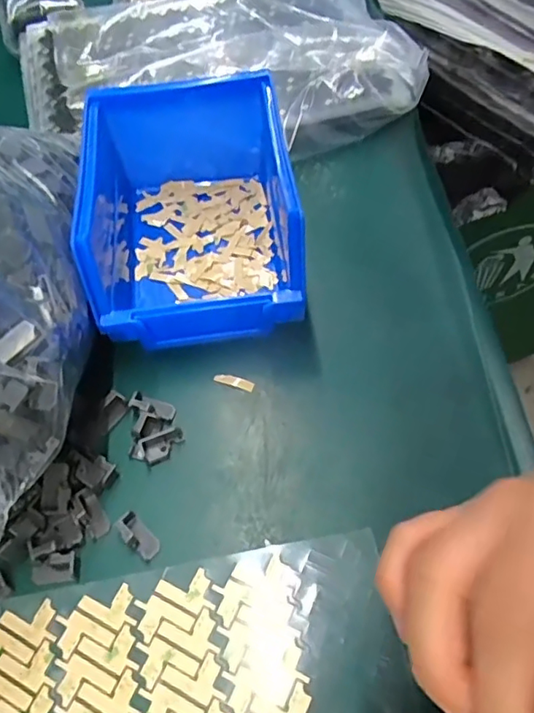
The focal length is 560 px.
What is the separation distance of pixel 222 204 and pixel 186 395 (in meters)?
0.134

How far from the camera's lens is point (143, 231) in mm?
348

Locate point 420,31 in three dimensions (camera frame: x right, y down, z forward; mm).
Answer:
(158, -333, 579)

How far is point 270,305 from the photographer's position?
277 millimetres

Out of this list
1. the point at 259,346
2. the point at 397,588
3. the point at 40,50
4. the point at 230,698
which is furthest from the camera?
the point at 40,50

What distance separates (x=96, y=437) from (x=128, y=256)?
0.117m

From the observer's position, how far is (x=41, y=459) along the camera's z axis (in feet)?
0.754

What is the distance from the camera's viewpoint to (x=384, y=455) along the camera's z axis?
0.271 m

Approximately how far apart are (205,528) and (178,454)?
3.9 cm

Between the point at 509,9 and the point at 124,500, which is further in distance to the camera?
the point at 509,9

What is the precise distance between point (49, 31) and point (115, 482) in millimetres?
369

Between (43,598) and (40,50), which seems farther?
(40,50)

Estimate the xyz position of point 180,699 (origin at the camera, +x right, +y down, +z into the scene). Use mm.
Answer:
(-34, 135, 221)

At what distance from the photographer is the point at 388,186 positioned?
14.42 inches

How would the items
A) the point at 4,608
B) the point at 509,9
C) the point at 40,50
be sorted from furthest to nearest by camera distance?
the point at 509,9
the point at 40,50
the point at 4,608

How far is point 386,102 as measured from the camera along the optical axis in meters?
0.377

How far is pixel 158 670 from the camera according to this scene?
227mm

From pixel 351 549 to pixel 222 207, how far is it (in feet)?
0.715

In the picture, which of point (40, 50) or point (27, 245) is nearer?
point (27, 245)

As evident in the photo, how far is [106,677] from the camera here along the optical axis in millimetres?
227

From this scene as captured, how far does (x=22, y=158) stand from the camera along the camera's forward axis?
275mm

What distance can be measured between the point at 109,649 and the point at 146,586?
2.7 centimetres

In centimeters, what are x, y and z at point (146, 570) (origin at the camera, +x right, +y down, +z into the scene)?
(-5.3, 9.4, 24.7)
